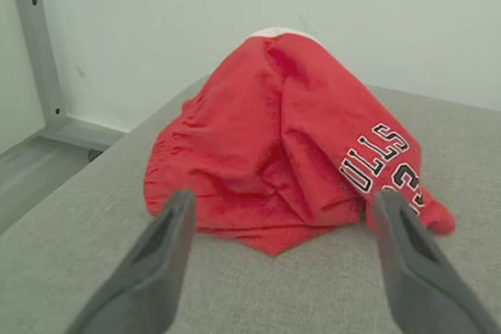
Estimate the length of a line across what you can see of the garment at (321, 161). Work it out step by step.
Actual size ≈ 12.8 cm
Endpoints: (245, 243), (378, 102)
Size in pixels = √((378 − 245)² + (243 − 102)²) = 194 px
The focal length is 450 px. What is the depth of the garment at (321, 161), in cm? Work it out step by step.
Distance from the camera = focal length × actual size / size in pixels = 450 × 12.8 / 194 = 29.7 cm
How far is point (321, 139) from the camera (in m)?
0.283
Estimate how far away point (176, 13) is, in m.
0.778
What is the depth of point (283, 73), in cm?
31.6
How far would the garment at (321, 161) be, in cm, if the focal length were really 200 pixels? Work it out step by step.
Distance from the camera = focal length × actual size / size in pixels = 200 × 12.8 / 194 = 13.2 cm
